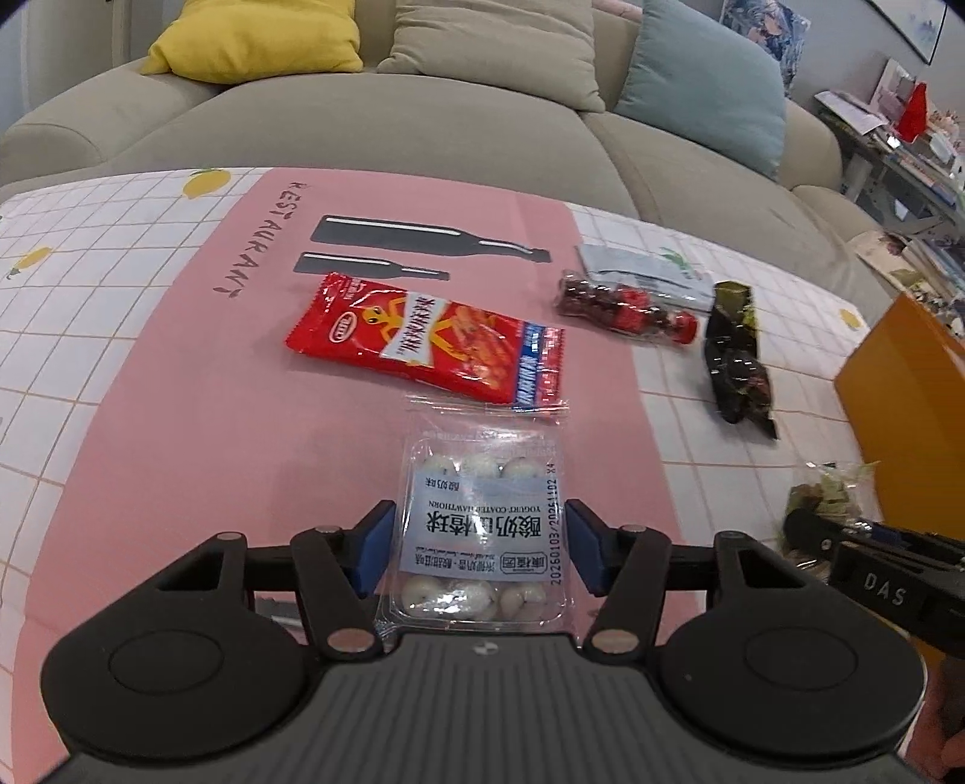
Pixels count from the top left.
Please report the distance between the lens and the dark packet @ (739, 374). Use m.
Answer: About 0.24 m.
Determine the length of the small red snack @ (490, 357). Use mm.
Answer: About 137 mm.
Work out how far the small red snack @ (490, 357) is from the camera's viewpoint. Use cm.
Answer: About 23 cm.
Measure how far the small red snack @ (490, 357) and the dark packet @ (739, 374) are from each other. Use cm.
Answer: About 15 cm.
